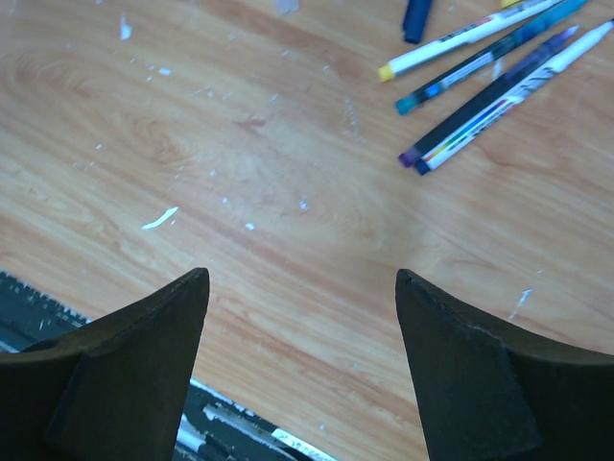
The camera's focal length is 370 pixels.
Question: Suppose a light puff of air blows the yellow cap located at (387, 74) slightly toward the camera's left. Do the yellow cap located at (387, 74) and the teal pen located at (489, 53) end up further apart or closer together?
Answer: further apart

Question: In image pixel coordinates, with x growing rightward, does the yellow cap located at (387, 74) have a smaller x value than the teal pen located at (489, 53)?
Answer: yes

